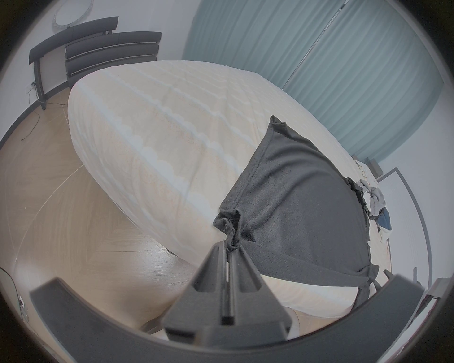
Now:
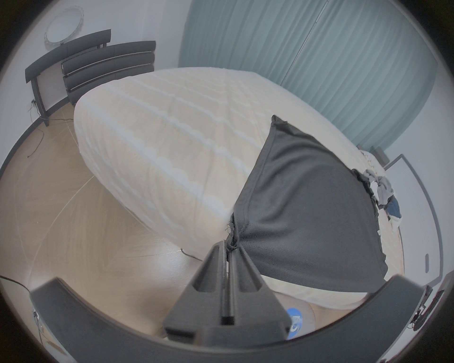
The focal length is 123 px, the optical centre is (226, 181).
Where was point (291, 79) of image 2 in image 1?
[293, 84]
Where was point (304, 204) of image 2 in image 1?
[297, 210]
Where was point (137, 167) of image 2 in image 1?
[121, 156]
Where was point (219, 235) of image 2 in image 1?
[202, 236]
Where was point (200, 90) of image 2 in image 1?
[199, 83]
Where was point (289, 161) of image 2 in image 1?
[285, 163]
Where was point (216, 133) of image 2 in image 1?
[210, 128]
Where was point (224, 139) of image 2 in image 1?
[217, 134]
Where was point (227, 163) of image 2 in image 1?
[218, 160]
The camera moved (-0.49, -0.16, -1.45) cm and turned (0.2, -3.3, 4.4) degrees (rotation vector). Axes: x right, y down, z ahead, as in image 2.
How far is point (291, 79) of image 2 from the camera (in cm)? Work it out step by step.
In image 1: (293, 84)
Lens distortion: too large to triangulate
Estimated depth ~ 106.7 cm
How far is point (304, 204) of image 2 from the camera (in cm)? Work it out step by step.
In image 1: (297, 210)
Lens distortion: too large to triangulate
Estimated depth ~ 19.0 cm
